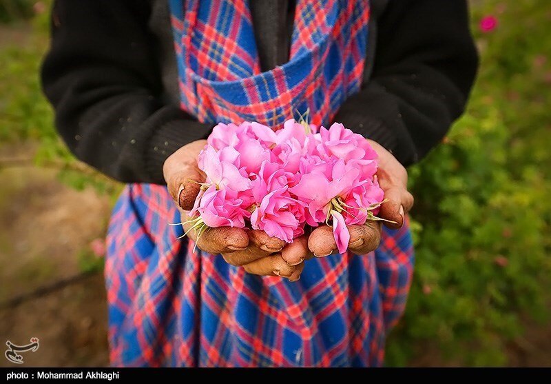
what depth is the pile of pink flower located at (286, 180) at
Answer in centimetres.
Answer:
53.9 cm
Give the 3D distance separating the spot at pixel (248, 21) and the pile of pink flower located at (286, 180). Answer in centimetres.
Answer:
20.6 cm
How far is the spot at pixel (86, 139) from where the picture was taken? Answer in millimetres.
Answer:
705 mm
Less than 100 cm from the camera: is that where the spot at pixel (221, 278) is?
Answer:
yes
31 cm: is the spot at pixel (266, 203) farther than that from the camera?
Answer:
yes
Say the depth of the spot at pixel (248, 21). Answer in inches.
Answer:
25.0 in
